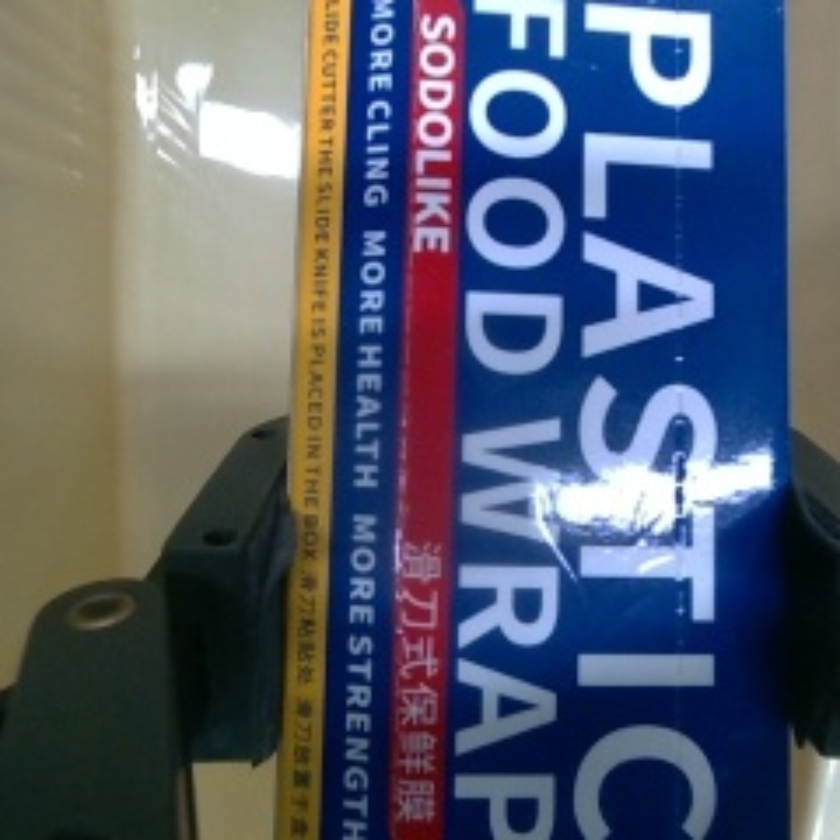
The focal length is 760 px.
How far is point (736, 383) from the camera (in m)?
0.08
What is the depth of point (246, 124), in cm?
22.6
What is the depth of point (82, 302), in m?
0.20
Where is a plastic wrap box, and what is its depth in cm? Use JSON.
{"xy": [554, 351], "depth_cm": 8.3}
